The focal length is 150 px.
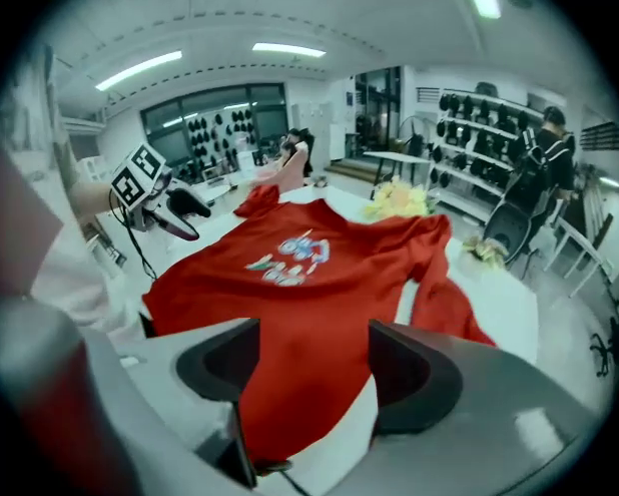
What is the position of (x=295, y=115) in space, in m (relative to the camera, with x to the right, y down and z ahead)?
(-0.338, -3.306, 3.060)

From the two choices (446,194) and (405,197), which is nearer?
(405,197)

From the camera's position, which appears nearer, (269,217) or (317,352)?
(317,352)

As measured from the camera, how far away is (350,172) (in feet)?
11.187

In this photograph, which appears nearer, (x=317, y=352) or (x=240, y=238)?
(x=317, y=352)

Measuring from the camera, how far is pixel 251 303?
0.206 meters

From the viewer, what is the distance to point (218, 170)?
315.6cm

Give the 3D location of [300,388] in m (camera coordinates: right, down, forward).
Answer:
(-0.009, 0.142, 0.120)

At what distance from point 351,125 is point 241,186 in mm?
4330

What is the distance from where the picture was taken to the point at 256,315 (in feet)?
0.627

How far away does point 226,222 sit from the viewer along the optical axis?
0.433 metres

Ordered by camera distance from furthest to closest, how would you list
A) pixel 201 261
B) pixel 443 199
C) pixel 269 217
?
pixel 443 199
pixel 269 217
pixel 201 261

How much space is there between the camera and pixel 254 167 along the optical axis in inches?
124.80

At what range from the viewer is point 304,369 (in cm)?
13.5

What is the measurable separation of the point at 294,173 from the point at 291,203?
1462mm

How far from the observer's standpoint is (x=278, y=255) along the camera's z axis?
0.292m

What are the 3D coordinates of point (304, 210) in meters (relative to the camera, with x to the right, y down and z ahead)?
(-0.013, -0.104, 0.416)

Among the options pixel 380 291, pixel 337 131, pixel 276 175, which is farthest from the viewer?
pixel 337 131

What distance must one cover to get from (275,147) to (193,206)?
4.371m

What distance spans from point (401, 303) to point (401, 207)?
221mm

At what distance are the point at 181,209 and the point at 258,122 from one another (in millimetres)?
4354

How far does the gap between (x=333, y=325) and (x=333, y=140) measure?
4.775m

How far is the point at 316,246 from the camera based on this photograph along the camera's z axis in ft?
0.994
